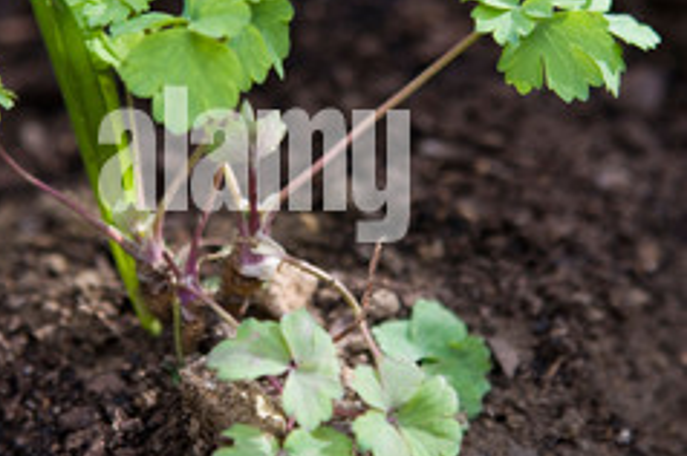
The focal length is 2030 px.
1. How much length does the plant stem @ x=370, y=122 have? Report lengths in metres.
I'd say 0.062 metres.
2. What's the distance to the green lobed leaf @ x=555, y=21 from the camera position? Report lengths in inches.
That's 17.1 inches.
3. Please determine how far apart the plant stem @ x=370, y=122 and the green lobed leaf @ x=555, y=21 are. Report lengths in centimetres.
The distance is about 5.2 centimetres.
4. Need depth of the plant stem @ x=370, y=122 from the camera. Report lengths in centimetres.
Roughly 46.2 centimetres.
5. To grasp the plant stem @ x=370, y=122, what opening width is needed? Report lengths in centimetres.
I'd say 0.2 centimetres.
